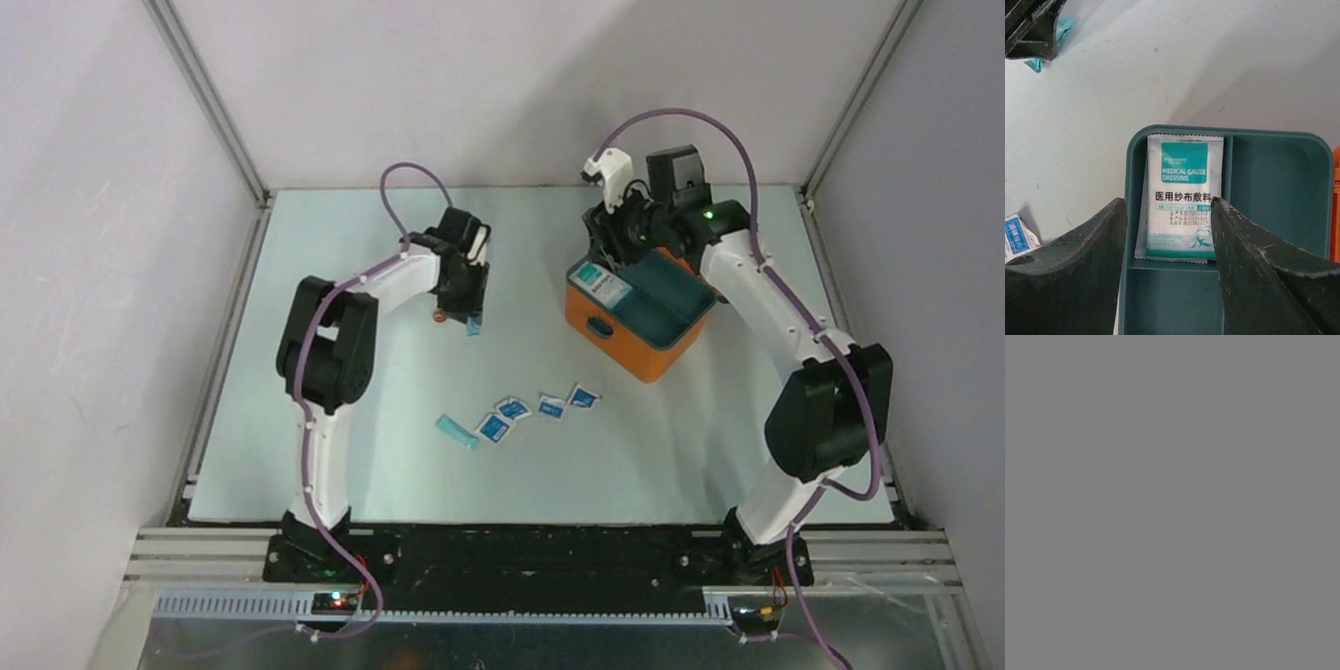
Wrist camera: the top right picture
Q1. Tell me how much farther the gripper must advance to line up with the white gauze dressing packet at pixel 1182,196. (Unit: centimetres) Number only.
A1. 5.1

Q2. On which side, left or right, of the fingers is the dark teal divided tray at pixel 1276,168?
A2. right

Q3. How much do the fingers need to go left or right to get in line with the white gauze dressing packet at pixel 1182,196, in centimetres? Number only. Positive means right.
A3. 1.1

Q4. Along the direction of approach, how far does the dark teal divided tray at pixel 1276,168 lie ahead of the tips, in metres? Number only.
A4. 0.072

